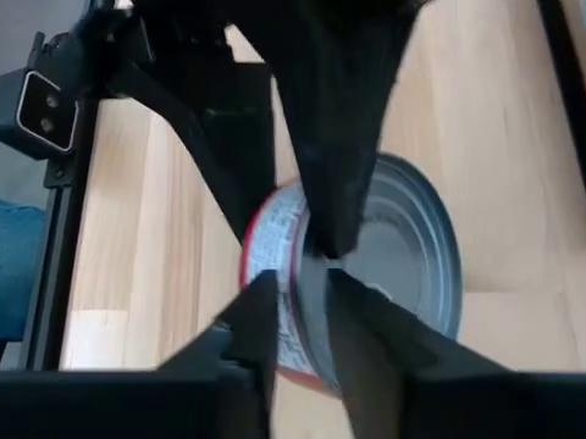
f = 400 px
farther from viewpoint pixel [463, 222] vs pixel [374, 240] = pixel [463, 222]
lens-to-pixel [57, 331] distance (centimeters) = 24.2
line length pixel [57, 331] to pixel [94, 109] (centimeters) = 16.1
